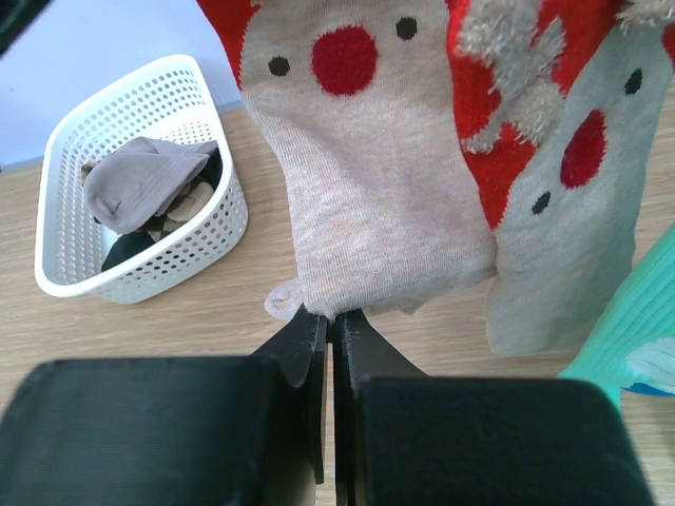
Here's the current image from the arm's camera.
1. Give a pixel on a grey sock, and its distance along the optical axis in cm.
(x=142, y=185), 43.5 centimetres
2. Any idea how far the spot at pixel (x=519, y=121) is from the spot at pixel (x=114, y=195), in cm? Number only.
43.8
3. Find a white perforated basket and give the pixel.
(x=63, y=158)
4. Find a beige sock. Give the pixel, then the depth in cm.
(x=369, y=201), 11.9 centimetres
